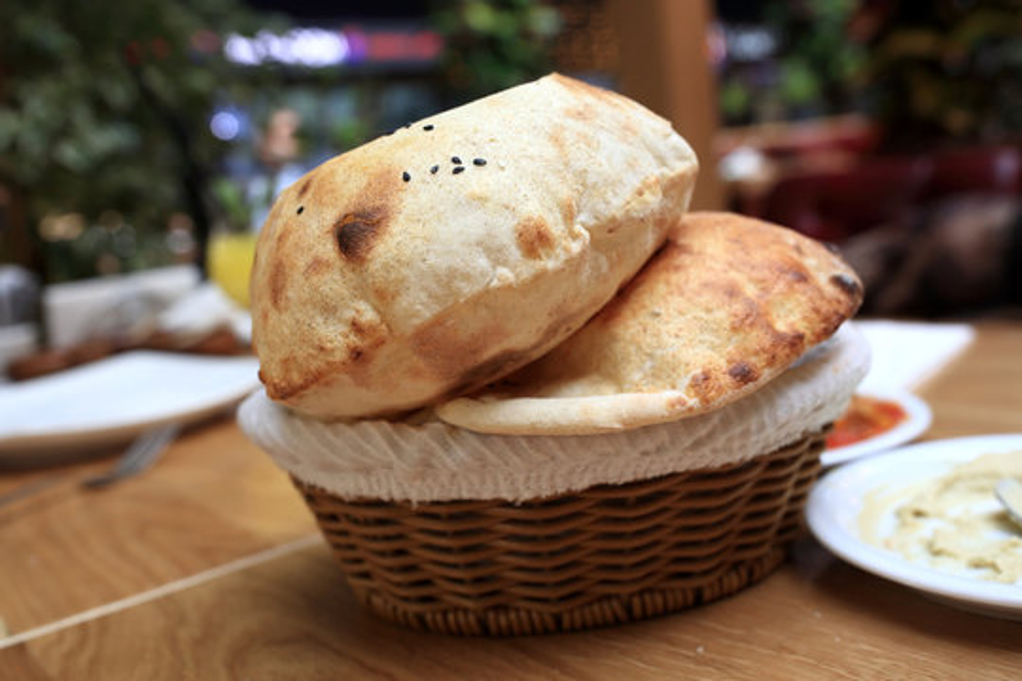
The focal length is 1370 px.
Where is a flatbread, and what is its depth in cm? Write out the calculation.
Location: (460, 248)
Edge pixels: (256, 350), (676, 135)
Size in pixels = √((676 - 256)² + (350 - 135)²) = 472 px
Actual size ≈ 17.3 cm
Depth = focal length · actual size / size in pixels = 1370 · 17.3 / 472 = 50.2 cm
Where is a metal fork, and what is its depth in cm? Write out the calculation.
Location: (135, 456)
Edge pixels: (89, 488), (178, 426)
Size in pixels = √((178 - 89)² + (488 - 426)²) = 108 px
Actual size ≈ 7.4 cm
Depth = focal length · actual size / size in pixels = 1370 · 7.4 / 108 = 93.9 cm
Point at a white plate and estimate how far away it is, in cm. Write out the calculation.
Location: (886, 437)
Edge pixels: (824, 464), (926, 403)
Size in pixels = √((926 - 824)² + (464 - 403)²) = 119 px
Actual size ≈ 5.9 cm
Depth = focal length · actual size / size in pixels = 1370 · 5.9 / 119 = 67.9 cm
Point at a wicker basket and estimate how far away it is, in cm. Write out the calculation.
Location: (570, 549)
Edge pixels: (347, 576), (801, 519)
Size in pixels = √((801 - 347)² + (576 - 519)²) = 458 px
Actual size ≈ 17.8 cm
Depth = focal length · actual size / size in pixels = 1370 · 17.8 / 458 = 53.2 cm
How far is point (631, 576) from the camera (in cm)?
52.6
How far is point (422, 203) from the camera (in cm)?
49.3
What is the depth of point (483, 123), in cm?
51.0
